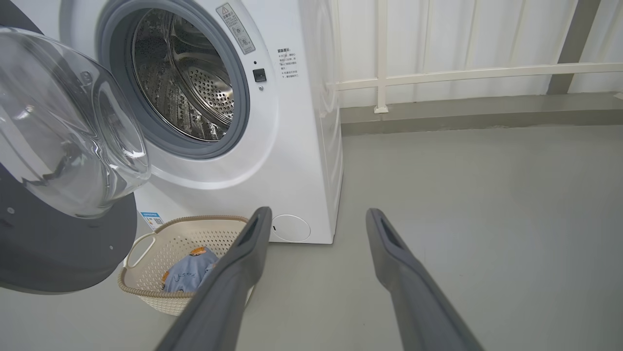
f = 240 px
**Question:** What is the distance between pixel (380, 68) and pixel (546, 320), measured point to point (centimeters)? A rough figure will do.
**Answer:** about 105 cm

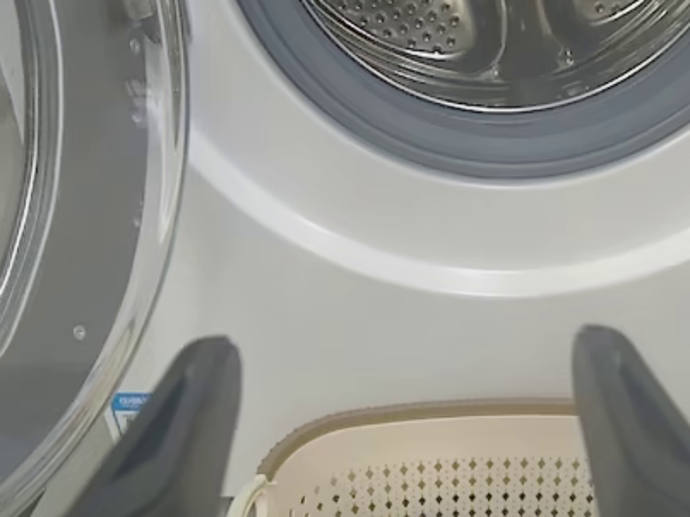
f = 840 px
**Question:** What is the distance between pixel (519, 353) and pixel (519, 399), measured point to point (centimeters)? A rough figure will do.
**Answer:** about 4 cm

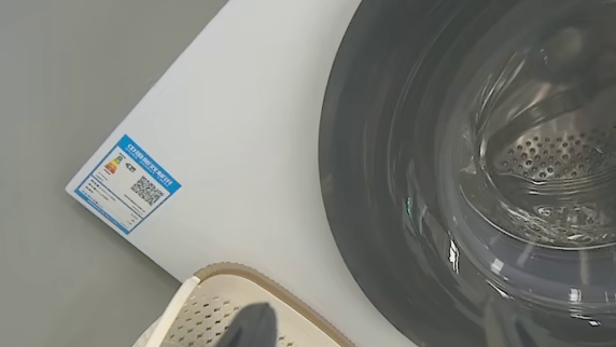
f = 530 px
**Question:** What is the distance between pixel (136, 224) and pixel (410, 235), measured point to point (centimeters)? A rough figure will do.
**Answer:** about 29 cm

